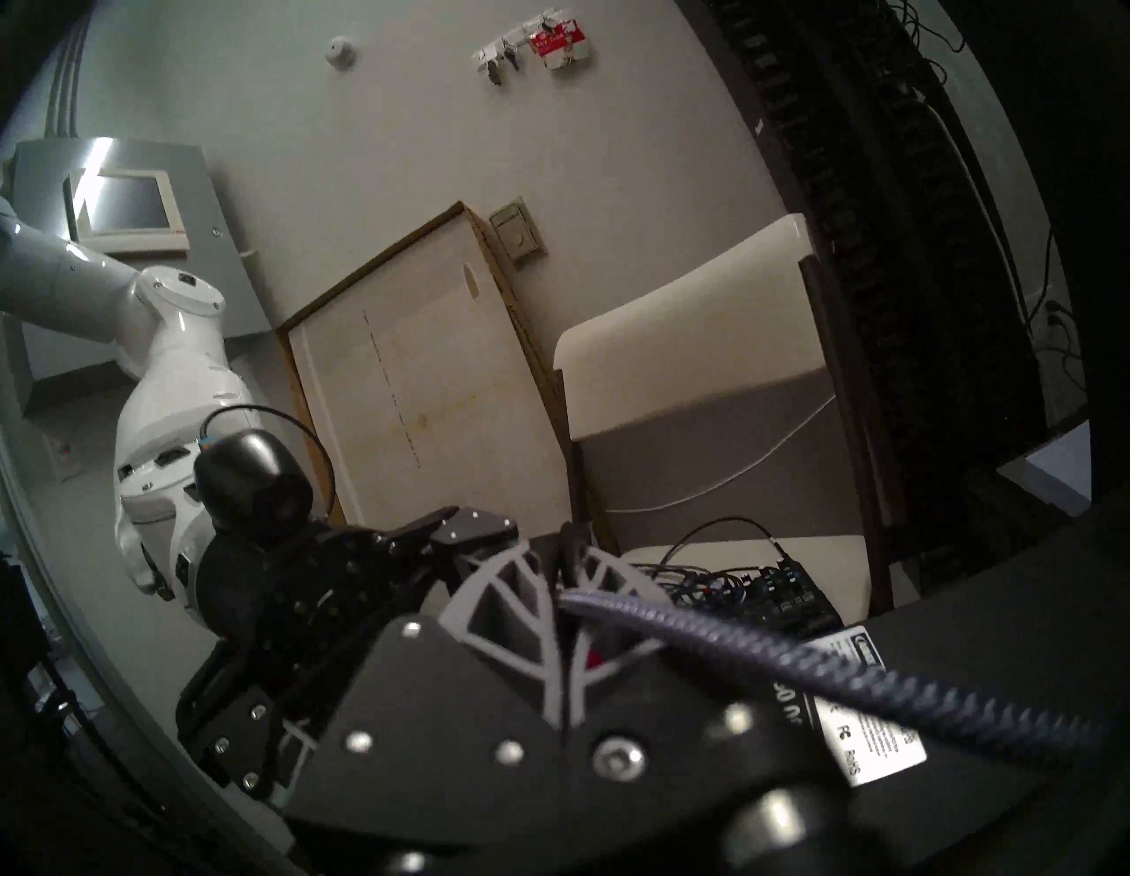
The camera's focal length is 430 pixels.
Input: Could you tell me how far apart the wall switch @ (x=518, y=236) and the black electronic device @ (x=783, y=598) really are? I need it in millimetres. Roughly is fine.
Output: ~848 mm
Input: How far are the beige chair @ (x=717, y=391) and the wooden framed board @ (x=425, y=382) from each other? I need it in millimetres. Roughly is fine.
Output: Around 618 mm, point to point.
